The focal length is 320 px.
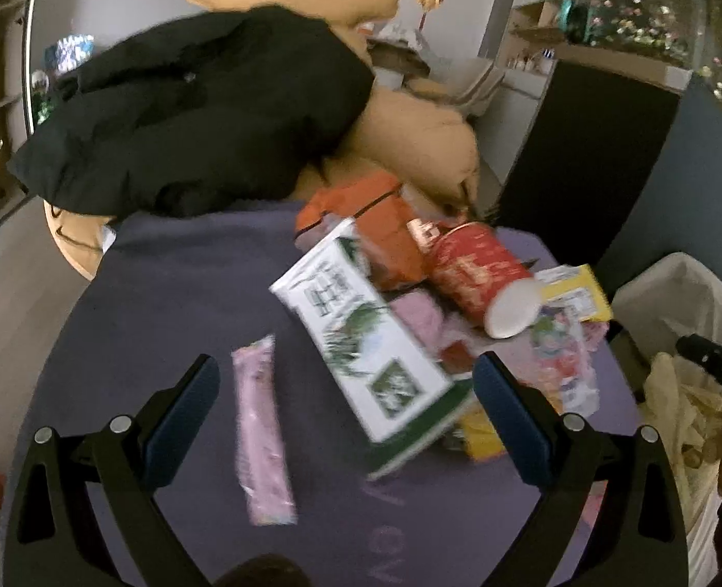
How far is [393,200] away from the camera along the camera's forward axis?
30.9 cm

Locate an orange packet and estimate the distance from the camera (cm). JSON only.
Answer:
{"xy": [379, 221], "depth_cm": 28.3}

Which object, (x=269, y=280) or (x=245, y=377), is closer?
(x=245, y=377)

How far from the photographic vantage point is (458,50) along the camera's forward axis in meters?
2.97

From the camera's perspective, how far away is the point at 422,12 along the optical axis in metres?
2.69

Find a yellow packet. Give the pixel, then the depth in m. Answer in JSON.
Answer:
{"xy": [575, 293], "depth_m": 0.258}

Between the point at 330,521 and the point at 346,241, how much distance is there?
7.35 inches

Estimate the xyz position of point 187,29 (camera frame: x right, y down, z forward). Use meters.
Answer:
(-0.319, -0.487, 0.366)

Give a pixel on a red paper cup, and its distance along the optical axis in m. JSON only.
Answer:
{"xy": [482, 278], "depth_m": 0.213}

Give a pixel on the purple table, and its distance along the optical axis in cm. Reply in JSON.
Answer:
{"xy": [183, 304], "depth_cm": 22.5}

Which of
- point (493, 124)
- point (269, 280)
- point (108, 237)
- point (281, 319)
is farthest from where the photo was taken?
point (493, 124)

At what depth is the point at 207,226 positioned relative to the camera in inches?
11.50

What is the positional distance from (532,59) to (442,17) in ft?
4.78

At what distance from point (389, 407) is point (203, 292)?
174 millimetres

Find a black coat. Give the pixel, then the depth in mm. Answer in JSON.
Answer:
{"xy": [203, 108], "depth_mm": 321}

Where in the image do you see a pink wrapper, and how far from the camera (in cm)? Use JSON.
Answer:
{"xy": [265, 427], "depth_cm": 15.5}

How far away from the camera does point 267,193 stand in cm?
34.0

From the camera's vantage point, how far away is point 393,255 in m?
0.27

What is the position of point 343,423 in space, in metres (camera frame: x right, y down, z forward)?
(-0.011, 0.082, 0.189)

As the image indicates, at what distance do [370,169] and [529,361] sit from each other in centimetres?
42.2

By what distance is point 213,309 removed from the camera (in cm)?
22.9

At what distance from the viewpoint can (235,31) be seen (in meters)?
0.41

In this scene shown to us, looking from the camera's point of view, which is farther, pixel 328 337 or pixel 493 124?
pixel 493 124
